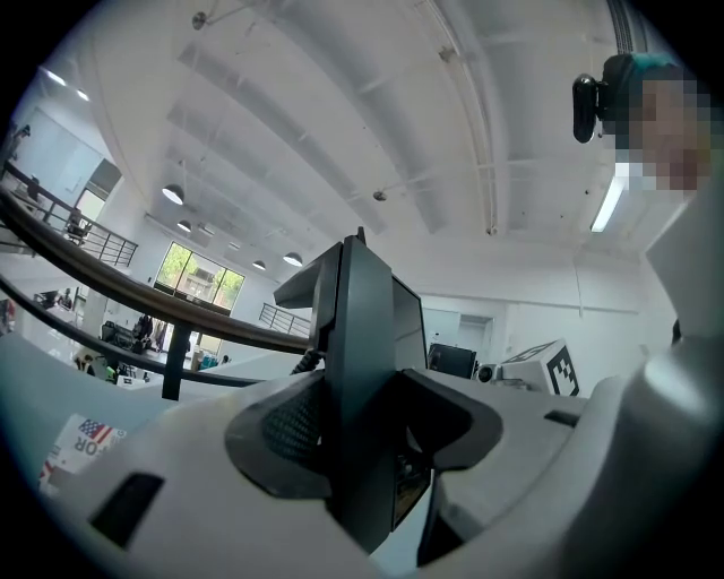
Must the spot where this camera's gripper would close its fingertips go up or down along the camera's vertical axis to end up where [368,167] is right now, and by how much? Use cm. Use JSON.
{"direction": "up", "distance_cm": 217.9}

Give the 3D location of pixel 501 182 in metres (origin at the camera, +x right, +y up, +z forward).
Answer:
(1.938, 1.483, 1.792)

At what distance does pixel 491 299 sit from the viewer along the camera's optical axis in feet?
8.05

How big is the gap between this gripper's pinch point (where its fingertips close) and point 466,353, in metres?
1.57

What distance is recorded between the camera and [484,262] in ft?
8.93

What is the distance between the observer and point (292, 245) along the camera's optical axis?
18.377 feet

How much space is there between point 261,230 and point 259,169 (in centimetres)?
220.3

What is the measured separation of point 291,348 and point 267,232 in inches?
216.57

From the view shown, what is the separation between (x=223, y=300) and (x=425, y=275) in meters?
7.53

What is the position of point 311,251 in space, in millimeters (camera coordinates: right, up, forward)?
(-1831, 1279, 5811)

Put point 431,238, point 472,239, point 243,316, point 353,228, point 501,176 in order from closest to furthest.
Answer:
point 501,176 → point 472,239 → point 431,238 → point 353,228 → point 243,316

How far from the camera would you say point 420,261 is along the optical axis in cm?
348.6

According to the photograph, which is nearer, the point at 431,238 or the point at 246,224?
the point at 431,238

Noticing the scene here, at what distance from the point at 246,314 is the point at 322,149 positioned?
6531 mm

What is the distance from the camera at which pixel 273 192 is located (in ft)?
11.46

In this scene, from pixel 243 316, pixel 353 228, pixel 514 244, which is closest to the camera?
pixel 514 244

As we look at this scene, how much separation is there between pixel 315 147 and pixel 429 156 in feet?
6.50

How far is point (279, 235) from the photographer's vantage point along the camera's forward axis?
5.13 metres

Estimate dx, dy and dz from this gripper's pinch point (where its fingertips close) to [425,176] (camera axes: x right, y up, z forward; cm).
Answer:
(96.8, 179.9, 222.0)

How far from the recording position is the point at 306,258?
5.86 m

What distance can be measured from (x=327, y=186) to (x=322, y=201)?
1.871 ft

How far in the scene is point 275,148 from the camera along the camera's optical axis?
2.52 m

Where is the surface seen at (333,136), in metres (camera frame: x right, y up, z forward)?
(-0.499, 2.483, 2.236)

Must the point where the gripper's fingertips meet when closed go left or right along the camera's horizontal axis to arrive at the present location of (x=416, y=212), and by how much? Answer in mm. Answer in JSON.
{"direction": "right", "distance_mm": 1015}

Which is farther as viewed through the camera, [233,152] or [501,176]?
[233,152]

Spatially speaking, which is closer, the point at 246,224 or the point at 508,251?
the point at 508,251

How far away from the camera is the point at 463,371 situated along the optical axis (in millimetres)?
1260
